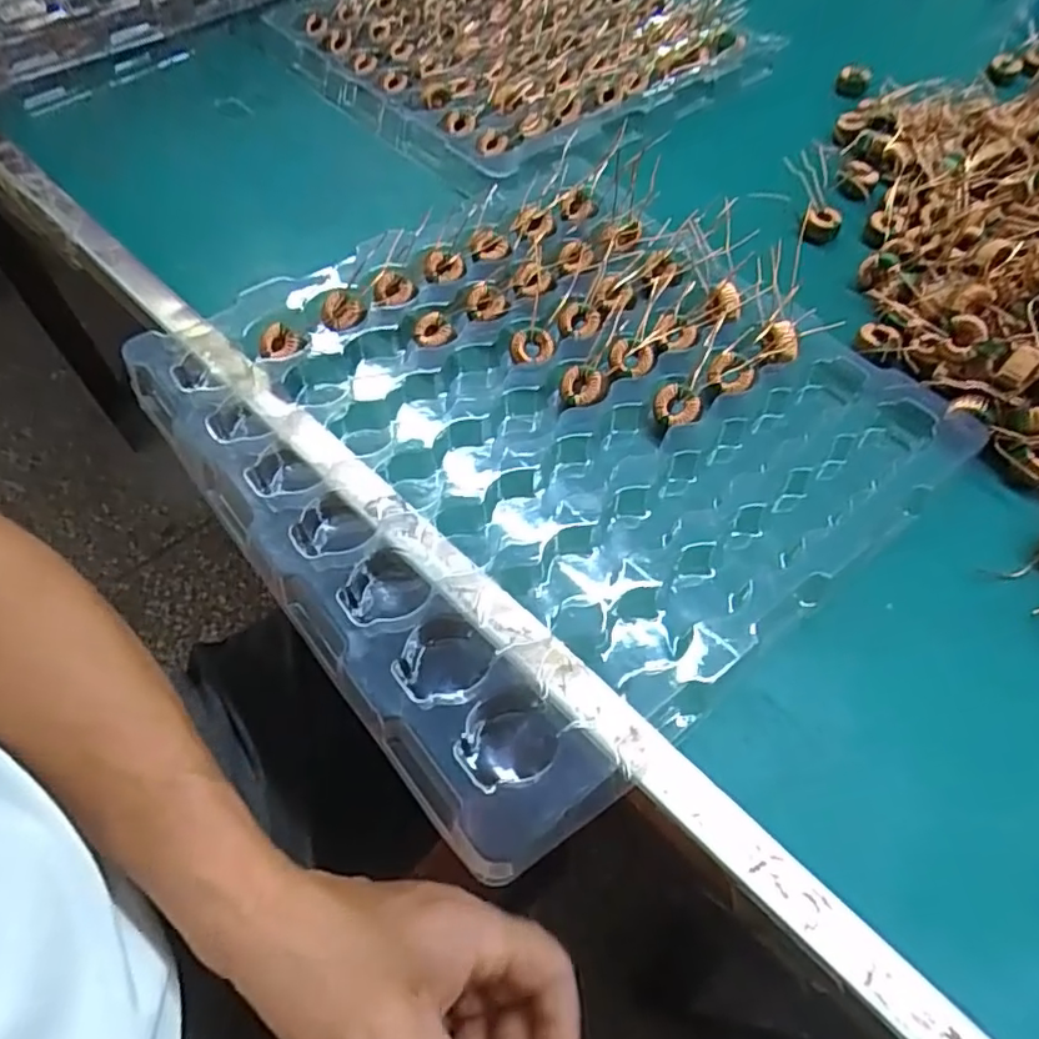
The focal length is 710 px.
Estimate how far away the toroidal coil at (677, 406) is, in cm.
33.0
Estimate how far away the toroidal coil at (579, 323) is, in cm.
36.3
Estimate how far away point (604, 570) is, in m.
0.322
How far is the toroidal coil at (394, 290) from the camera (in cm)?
36.6
